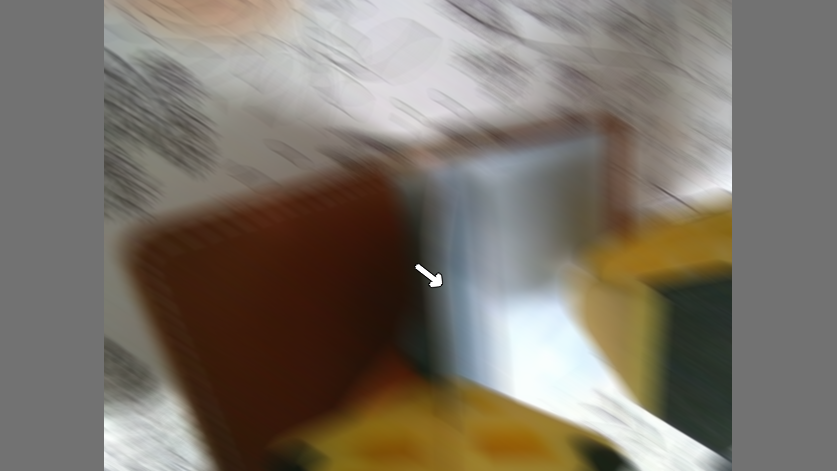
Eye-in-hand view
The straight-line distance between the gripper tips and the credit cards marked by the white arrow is 3cm.
